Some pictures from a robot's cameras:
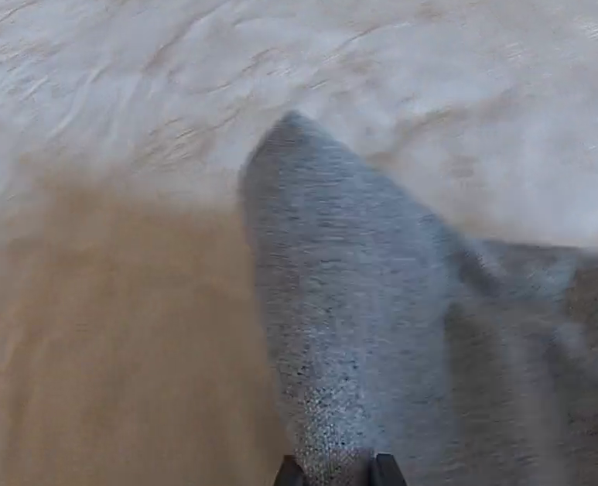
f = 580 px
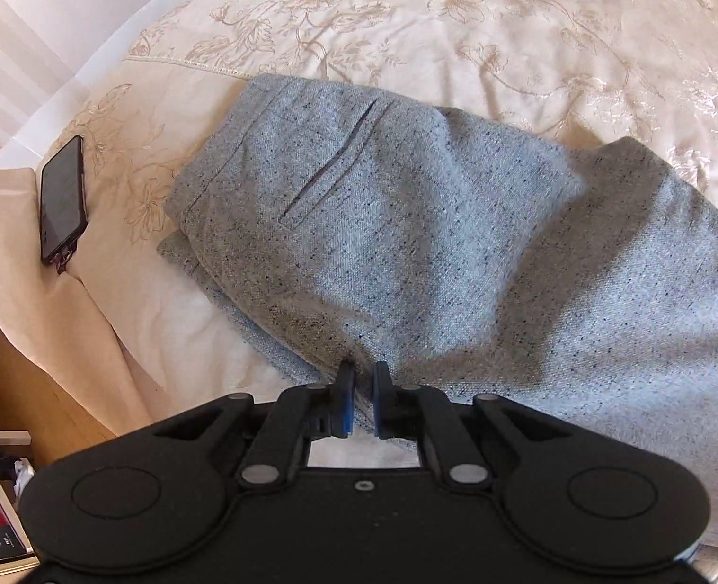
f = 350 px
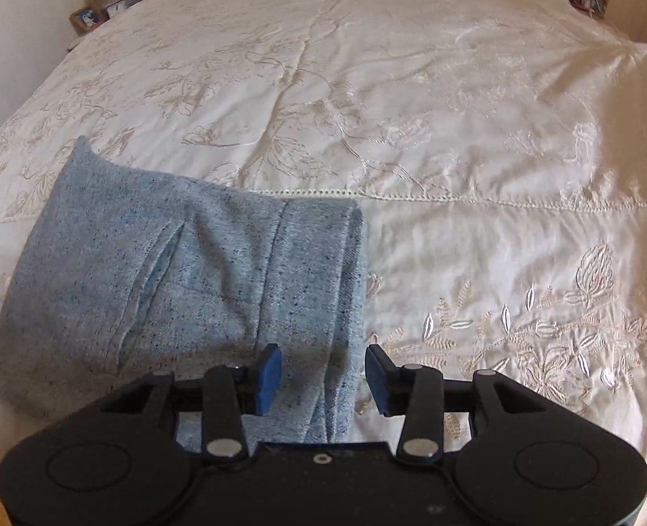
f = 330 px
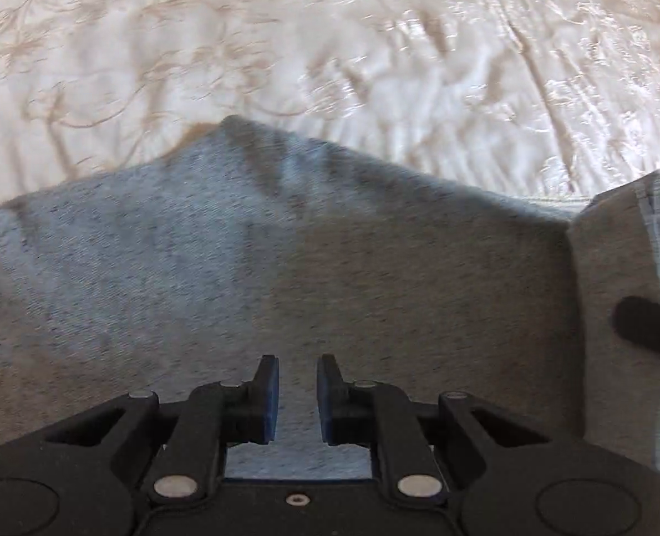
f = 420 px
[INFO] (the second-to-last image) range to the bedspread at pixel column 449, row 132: 29.5 centimetres.
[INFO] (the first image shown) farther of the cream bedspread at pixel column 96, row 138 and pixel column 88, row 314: The cream bedspread at pixel column 96, row 138.
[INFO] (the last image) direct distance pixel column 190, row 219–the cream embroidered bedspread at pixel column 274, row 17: 19.4 centimetres.
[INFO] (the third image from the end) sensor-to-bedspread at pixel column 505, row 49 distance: 23.6 centimetres.
